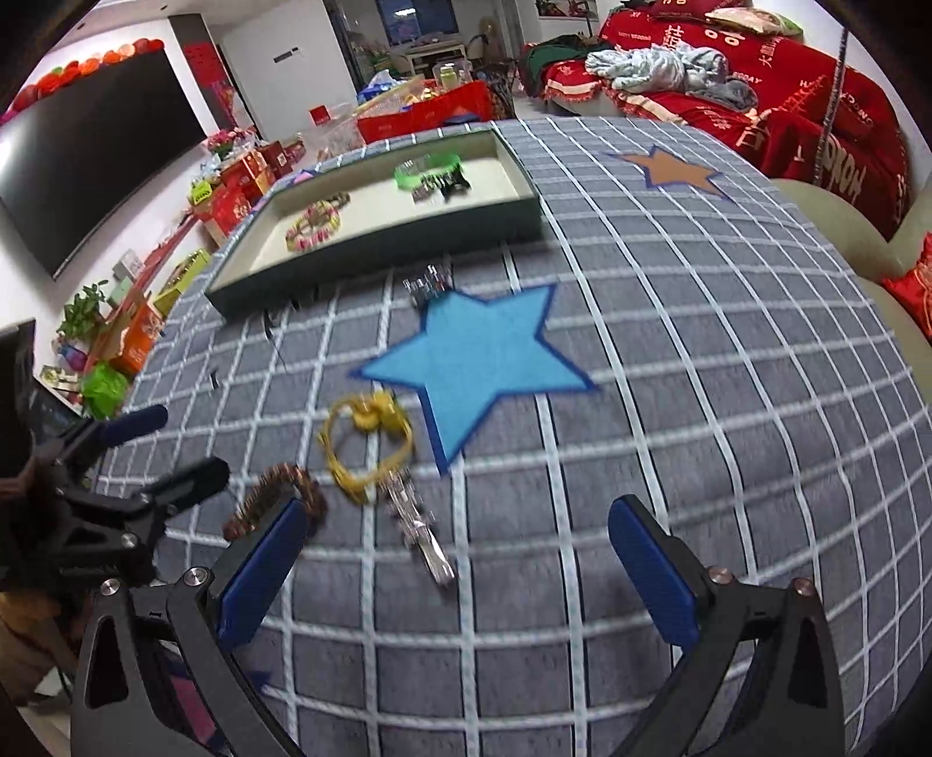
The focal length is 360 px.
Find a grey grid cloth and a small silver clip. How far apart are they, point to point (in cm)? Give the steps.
Grey grid cloth: pixel (758, 406), depth ≈ 14.1 cm
Small silver clip: pixel (406, 505), depth ≈ 15.3 cm
Difference in the image plane ≈ 18.9 cm
Depth difference = 15.3 - 14.1 = 1.2 cm
Total distance = √(difference in the image plane² + depth difference²) = √(18.9² + 1.2²) = 18.9 cm
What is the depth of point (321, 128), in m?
0.766
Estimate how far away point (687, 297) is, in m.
0.189
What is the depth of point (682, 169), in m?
0.287
